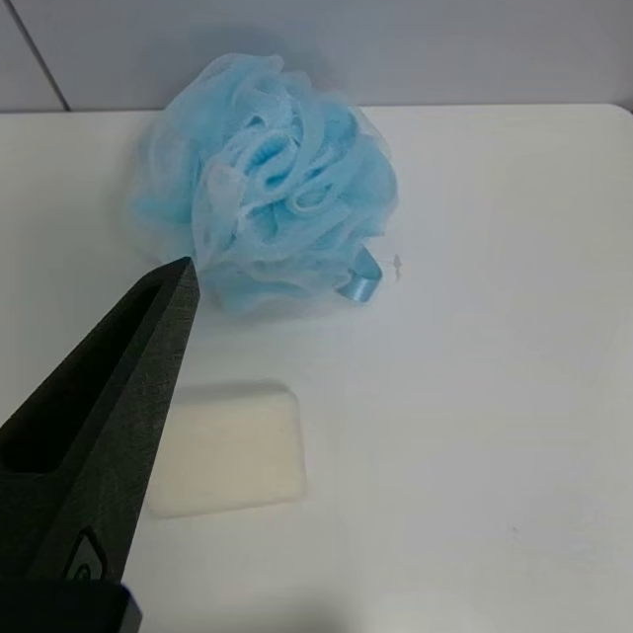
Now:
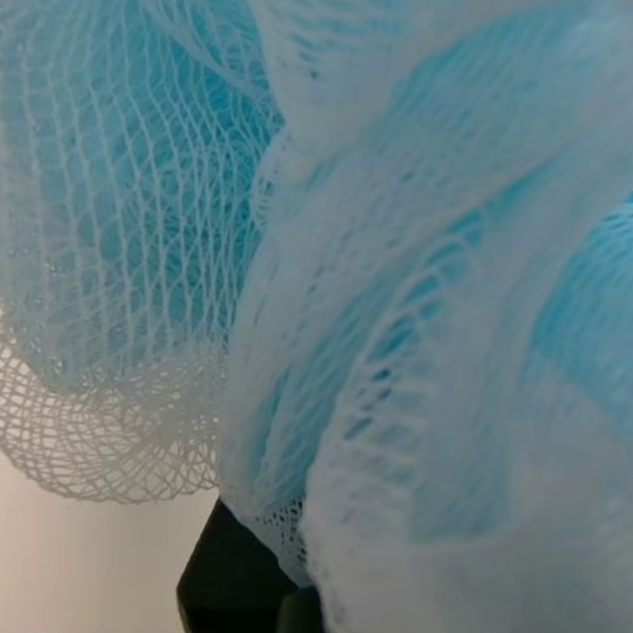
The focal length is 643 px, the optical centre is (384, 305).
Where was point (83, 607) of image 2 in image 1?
hidden
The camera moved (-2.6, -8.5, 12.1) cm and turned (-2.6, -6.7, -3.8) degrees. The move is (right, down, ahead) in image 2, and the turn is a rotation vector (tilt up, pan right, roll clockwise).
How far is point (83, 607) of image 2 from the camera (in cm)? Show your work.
Match in image 1: hidden, so can't triangulate
Depth by eye ≈ 26.6 cm
